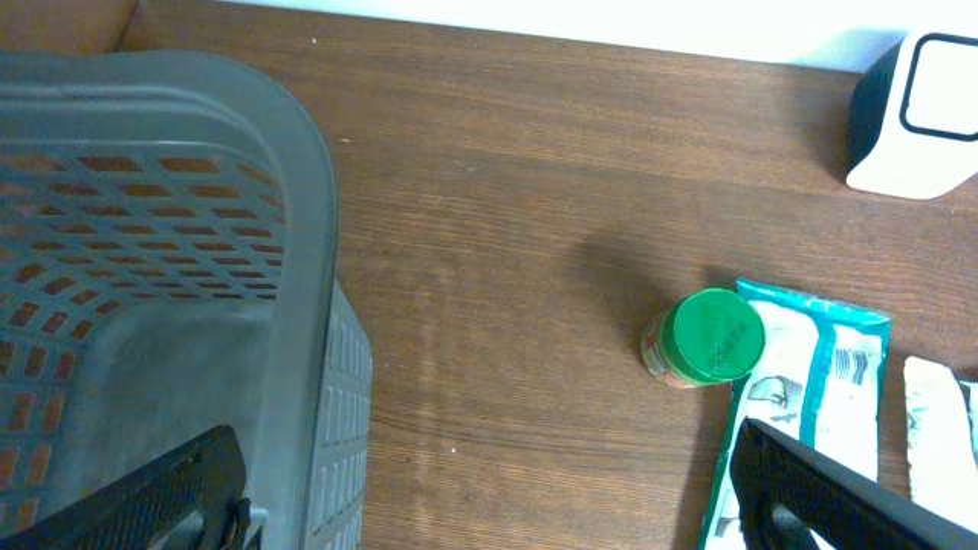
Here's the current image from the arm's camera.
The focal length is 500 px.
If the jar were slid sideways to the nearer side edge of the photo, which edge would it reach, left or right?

right

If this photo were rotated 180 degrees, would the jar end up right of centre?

no

